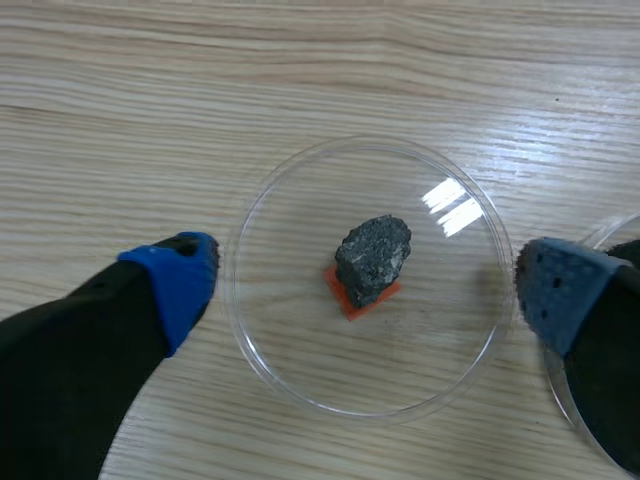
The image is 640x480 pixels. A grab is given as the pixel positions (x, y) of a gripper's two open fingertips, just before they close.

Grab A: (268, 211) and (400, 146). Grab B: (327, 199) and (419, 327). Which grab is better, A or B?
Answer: B

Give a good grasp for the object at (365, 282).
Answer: [[313, 233], [430, 284]]

